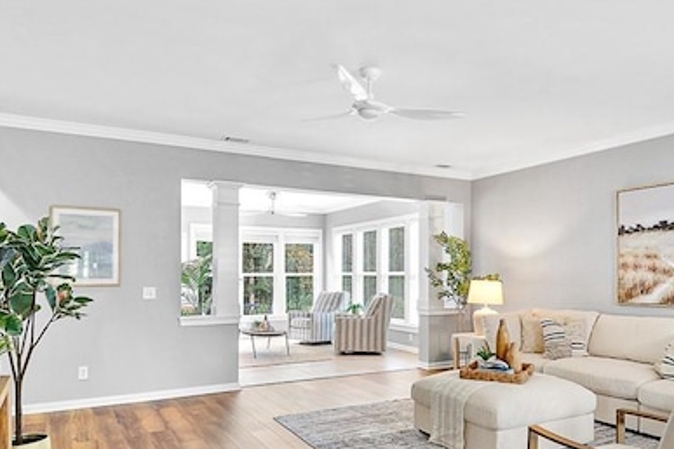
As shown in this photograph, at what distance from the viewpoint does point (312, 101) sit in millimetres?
4508

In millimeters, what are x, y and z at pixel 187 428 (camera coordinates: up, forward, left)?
(-1662, 4331, 1211)

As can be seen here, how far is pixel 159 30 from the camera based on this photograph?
10.9ft

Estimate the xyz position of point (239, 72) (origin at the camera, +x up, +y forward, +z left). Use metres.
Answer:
(1.03, 3.93, 0.67)

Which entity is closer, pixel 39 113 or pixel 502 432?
pixel 502 432

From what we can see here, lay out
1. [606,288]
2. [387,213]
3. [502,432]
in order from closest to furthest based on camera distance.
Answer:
[502,432]
[606,288]
[387,213]

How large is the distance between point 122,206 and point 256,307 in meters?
5.65

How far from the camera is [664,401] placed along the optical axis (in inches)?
147

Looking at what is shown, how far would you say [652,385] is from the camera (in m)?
3.92

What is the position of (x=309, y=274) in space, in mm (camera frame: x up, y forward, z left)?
(-1054, 11325, 568)

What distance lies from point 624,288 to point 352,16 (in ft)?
13.0

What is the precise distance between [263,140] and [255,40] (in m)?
2.37

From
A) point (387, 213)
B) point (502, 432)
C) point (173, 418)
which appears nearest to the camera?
point (502, 432)

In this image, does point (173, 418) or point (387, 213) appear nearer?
point (173, 418)

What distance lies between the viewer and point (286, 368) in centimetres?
720

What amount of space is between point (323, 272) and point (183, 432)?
725cm

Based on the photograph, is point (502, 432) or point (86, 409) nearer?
point (502, 432)

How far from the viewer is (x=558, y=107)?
460cm

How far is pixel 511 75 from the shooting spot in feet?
12.9

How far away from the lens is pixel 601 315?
208 inches

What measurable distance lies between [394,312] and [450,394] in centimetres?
548

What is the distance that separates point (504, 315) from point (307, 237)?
6.10 meters

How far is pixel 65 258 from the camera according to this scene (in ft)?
11.2
